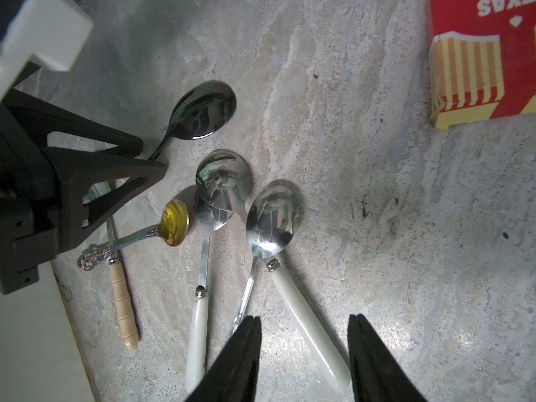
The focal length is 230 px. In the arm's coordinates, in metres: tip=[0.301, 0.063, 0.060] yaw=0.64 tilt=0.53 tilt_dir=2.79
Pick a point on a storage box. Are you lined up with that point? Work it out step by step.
Storage box: pixel (520, 56)
Where the gripper would land: (326, 277)
Offset right in the picture ≈ 0.089 m
Offset up in the picture ≈ 0.110 m
Picture right, in the arm's axes = (cos(yaw), sin(yaw)) = (cos(0.64), sin(0.64)) = (0.802, 0.597)
Picture up, in the arm's axes = (-sin(yaw), cos(yaw)) = (-0.597, 0.802)
Move = offset right × picture right + offset up × picture up = 0.089 × (0.802, 0.597) + 0.110 × (-0.597, 0.802) = (0.006, 0.141) m
Target = tip + move = (0.301, 0.063) + (0.006, 0.141) = (0.307, 0.204) m
Length of the move = √(0.006² + 0.141²) = 0.141 m
Lined up (within 0.02 m)? 0.141 ≥ 0.02, so no
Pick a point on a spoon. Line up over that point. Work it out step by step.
Spoon: pixel (172, 228)
Where the gripper would land: (326, 277)
Offset right in the picture ≈ -0.122 m
Offset up in the picture ≈ 0.026 m
Picture right, in the arm's axes = (cos(yaw), sin(yaw)) = (cos(0.64), sin(0.64)) = (0.802, 0.597)
Picture up, in the arm's axes = (-sin(yaw), cos(yaw)) = (-0.597, 0.802)
Move = offset right × picture right + offset up × picture up = -0.122 × (0.802, 0.597) + 0.026 × (-0.597, 0.802) = (-0.113, -0.052) m
Target = tip + move = (0.301, 0.063) + (-0.113, -0.052) = (0.188, 0.011) m
Length of the move = √((-0.113)² + (-0.052)²) = 0.124 m
Lined up already (within 0.02 m)? 0.124 ≥ 0.02, so no
